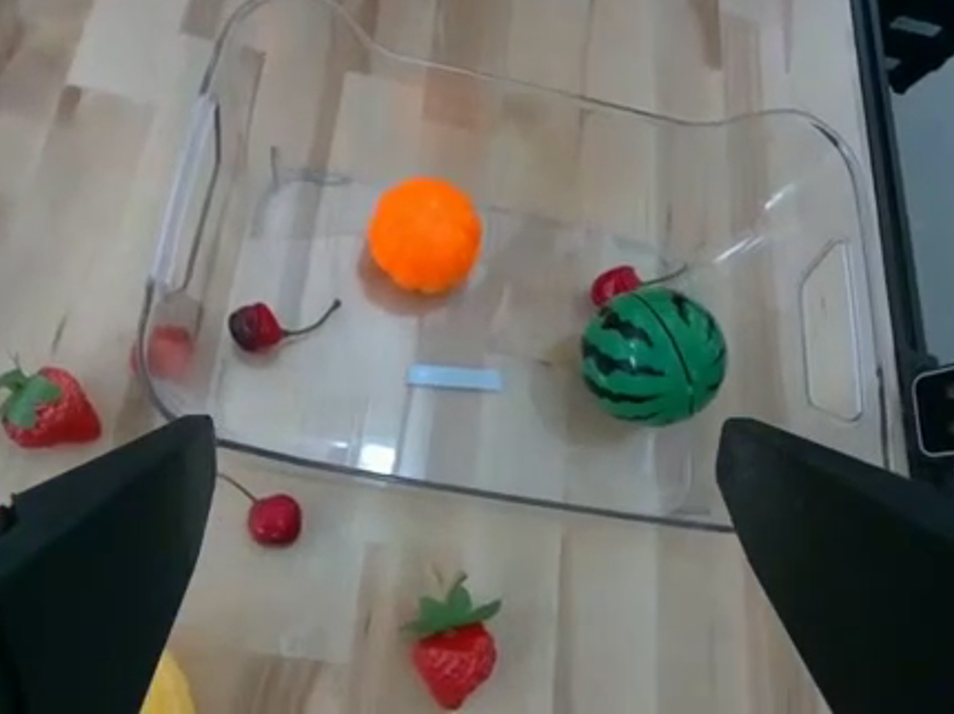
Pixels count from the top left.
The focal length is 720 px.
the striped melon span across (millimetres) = 61
